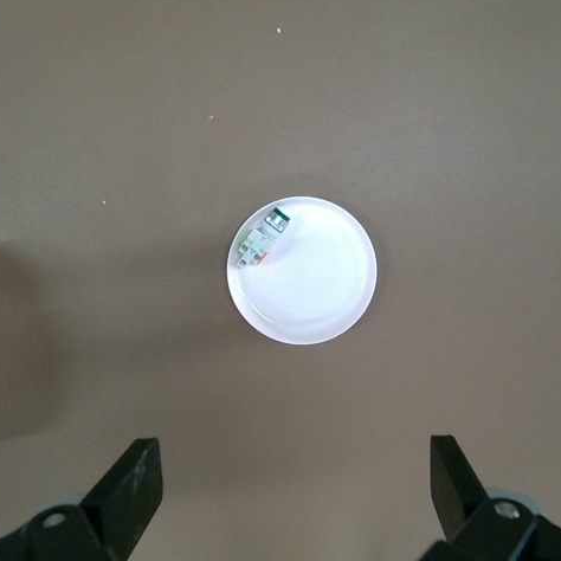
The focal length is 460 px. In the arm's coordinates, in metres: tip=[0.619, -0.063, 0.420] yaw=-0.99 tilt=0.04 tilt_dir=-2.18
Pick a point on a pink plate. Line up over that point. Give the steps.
Pink plate: pixel (323, 290)
Where the gripper would land: (308, 275)
Offset right in the image ≈ 0.018 m
Offset up in the image ≈ -0.020 m
Image right, in the arm's axes = (cos(yaw), sin(yaw)) = (cos(-0.99), sin(-0.99)) = (0.549, -0.836)
Image up, in the arm's axes = (-sin(yaw), cos(yaw)) = (0.836, 0.549)
Move = offset right * image right + offset up * image up = 0.018 * (0.549, -0.836) + (-0.020) * (0.836, 0.549) = (-0.007, -0.026) m
Target = tip + move = (0.619, -0.063) + (-0.007, -0.026) = (0.612, -0.089) m
Distance to move = sqrt((-0.007)^2 + (-0.026)^2) = 0.027 m
Already lined up (within 0.02 m)? 0.027 >= 0.02, so no
